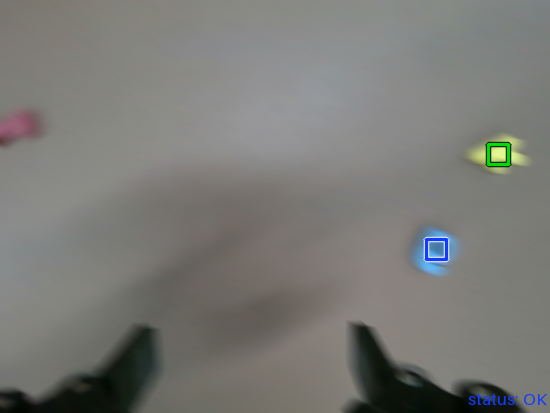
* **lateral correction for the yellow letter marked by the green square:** right
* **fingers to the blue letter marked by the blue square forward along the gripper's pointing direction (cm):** 9.1
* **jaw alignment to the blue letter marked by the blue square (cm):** right: 13.3 / up: 1.7
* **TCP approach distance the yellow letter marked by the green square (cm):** 9.3
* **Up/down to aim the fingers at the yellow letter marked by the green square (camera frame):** up
